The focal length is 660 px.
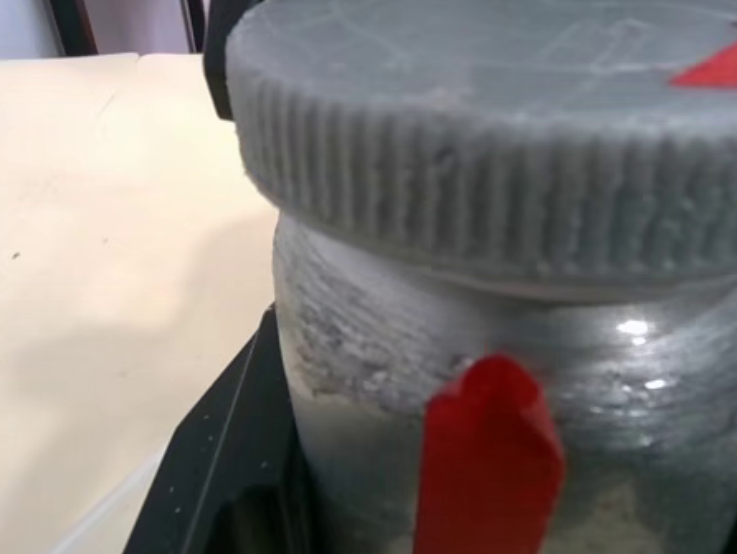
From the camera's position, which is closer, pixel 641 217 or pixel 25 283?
pixel 641 217

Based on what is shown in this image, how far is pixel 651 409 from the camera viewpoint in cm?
5.3

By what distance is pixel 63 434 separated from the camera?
0.990 ft

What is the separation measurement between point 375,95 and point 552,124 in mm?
14

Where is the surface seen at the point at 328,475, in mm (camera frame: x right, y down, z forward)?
(-4, 19, 63)

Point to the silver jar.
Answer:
(562, 430)

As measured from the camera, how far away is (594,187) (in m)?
0.048

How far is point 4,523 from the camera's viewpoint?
0.266m

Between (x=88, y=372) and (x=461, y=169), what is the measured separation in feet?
1.054

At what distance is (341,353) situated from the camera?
5.8cm

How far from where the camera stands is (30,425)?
0.307m

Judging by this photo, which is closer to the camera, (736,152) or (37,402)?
(736,152)

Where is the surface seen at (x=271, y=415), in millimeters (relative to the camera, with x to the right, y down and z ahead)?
(-10, 14, 67)

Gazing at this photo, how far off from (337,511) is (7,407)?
0.304 meters

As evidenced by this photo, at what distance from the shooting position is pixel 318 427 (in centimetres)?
6.2

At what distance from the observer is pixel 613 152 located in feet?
0.151

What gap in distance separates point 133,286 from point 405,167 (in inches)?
14.29

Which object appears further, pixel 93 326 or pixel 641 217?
pixel 93 326
